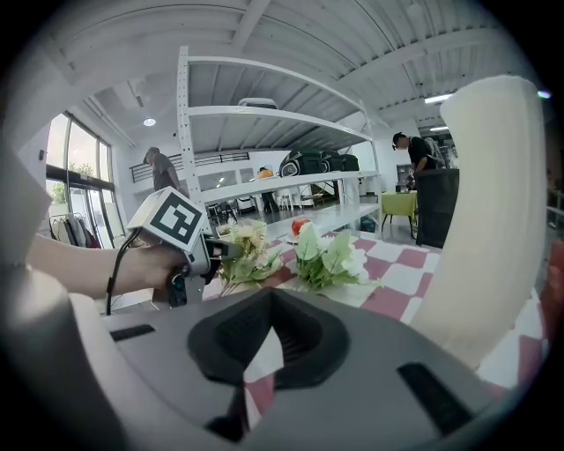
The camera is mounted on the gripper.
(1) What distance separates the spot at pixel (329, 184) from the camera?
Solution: approx. 443.0 cm
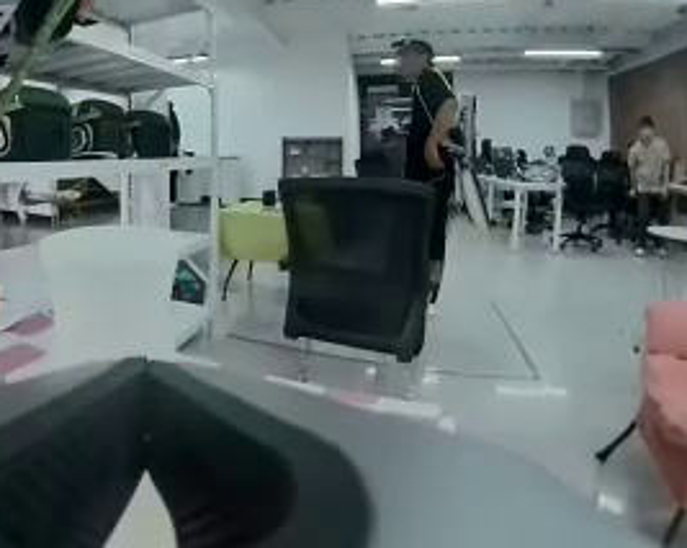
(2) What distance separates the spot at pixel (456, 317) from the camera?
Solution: approx. 290.7 cm
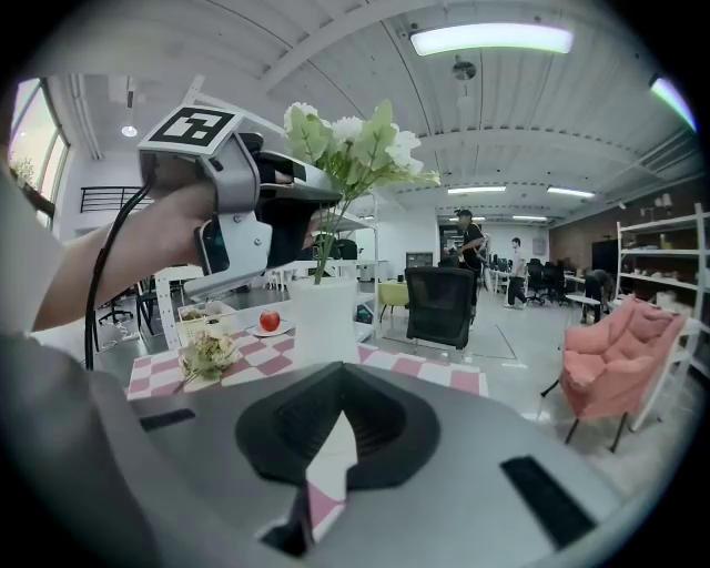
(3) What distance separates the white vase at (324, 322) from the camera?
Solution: approx. 16.2 cm
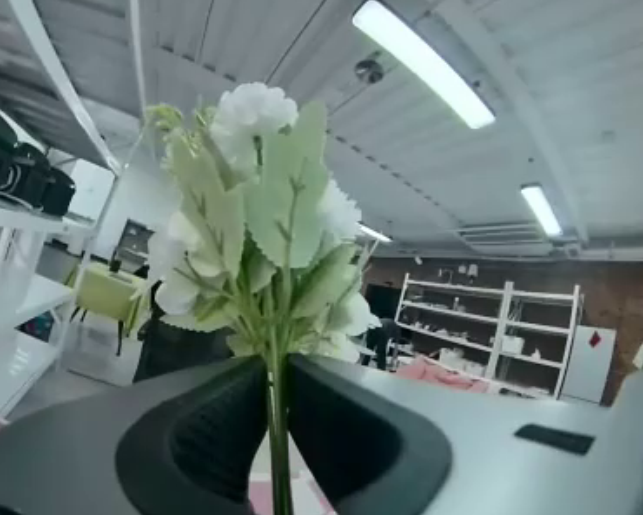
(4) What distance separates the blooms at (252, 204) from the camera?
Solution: approx. 9.7 cm
